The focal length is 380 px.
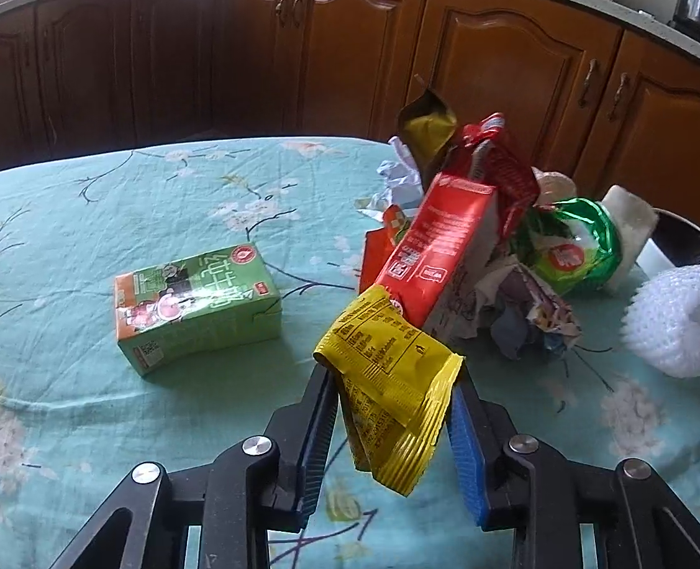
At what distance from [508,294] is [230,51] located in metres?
1.431

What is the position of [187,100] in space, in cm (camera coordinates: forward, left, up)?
(130.5, 66.1, 70.9)

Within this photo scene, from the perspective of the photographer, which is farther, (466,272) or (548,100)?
(548,100)

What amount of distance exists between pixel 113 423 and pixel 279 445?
0.145m

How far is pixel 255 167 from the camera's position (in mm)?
375

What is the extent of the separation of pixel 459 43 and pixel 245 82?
0.824 metres

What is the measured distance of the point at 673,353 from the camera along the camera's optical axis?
159 mm

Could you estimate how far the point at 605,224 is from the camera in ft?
0.737

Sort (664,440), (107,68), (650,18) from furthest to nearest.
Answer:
(107,68) → (650,18) → (664,440)

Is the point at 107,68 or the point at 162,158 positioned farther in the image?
the point at 107,68

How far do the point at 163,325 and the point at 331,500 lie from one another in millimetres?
117

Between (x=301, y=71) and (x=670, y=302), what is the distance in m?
1.168

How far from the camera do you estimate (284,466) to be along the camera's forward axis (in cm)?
7.5

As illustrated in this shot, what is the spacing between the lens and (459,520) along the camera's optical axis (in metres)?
0.147

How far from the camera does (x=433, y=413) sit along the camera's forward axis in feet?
0.348

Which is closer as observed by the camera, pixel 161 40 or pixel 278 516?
pixel 278 516

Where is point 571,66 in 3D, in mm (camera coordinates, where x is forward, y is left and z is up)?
(607, -444, 455)

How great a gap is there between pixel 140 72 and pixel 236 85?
1.256ft

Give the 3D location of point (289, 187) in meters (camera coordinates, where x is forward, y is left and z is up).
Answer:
(0.353, 0.058, 0.090)

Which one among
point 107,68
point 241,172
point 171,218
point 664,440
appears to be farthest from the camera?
point 107,68

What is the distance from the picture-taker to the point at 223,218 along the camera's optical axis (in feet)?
1.006

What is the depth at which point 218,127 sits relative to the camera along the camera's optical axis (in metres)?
1.453

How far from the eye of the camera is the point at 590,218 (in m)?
0.234
